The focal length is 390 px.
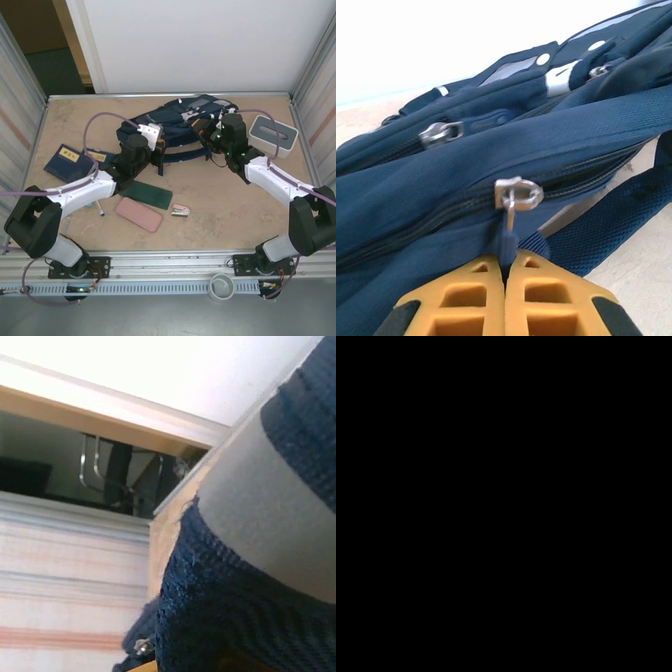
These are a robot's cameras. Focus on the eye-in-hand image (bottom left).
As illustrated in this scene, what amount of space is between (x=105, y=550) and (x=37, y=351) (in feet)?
1.385

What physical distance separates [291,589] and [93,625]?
0.767 meters

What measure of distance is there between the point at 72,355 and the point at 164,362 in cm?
12.9

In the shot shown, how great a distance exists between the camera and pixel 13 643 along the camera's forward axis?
2.342 feet

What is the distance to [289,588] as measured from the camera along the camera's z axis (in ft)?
0.212

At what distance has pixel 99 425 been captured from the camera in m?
0.685

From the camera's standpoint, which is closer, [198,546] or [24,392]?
[198,546]

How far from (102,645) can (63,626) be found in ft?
0.277

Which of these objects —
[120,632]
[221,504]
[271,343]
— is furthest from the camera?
[120,632]

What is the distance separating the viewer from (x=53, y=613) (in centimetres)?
76.1

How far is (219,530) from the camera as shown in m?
0.062

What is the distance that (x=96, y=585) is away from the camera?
814 mm

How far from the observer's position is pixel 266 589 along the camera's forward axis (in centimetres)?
6.5

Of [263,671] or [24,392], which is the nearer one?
[263,671]

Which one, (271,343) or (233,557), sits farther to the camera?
(271,343)

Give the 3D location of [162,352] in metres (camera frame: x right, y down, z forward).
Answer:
(-0.006, -0.205, 0.545)

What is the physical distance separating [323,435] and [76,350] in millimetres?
569

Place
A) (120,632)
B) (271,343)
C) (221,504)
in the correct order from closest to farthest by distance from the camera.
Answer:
1. (221,504)
2. (271,343)
3. (120,632)

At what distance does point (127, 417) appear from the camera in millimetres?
671

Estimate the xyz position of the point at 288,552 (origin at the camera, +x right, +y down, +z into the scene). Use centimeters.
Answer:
(1.9, 0.8, 5.9)

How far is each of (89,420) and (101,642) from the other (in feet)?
1.390

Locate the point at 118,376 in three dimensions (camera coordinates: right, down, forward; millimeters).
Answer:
(-72, -188, 599)

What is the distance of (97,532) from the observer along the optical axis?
0.860 m
